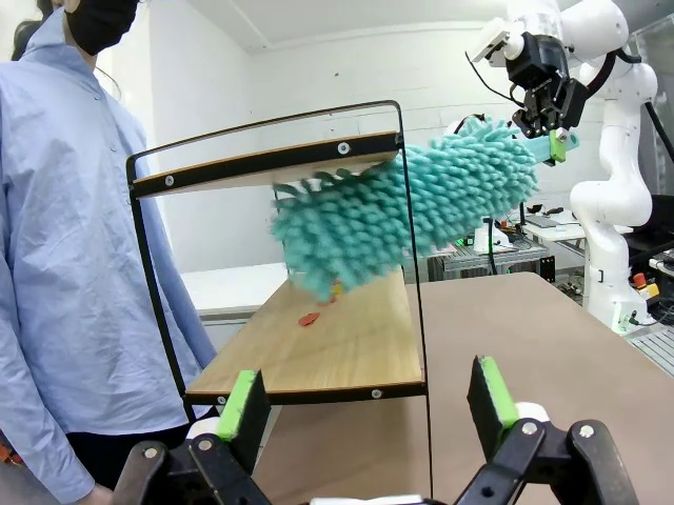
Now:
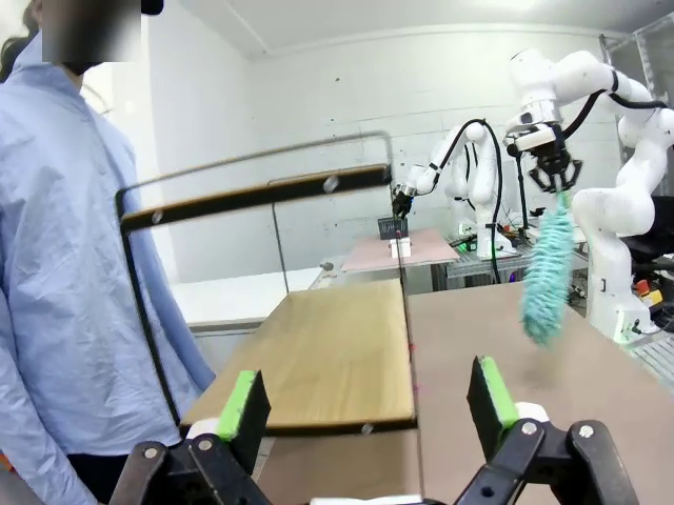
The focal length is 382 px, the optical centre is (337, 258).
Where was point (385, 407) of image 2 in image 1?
[394, 373]
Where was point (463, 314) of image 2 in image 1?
[462, 302]
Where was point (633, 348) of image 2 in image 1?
[630, 339]
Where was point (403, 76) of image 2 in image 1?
[402, 72]
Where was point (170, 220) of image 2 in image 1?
[183, 184]
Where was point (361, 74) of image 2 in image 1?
[360, 69]
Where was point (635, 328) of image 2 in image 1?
[632, 320]
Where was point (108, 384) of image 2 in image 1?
[113, 361]
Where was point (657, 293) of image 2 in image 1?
[654, 286]
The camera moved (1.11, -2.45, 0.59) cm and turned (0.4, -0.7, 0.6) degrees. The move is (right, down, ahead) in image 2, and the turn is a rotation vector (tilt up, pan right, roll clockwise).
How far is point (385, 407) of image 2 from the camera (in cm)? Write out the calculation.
In image 1: (394, 373)
Lens distortion: too large to triangulate
Depth by eye ≈ 28.3 cm
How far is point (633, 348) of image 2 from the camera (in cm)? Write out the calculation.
In image 1: (630, 339)
Lens distortion: too large to triangulate
Depth by eye ≈ 72.7 cm
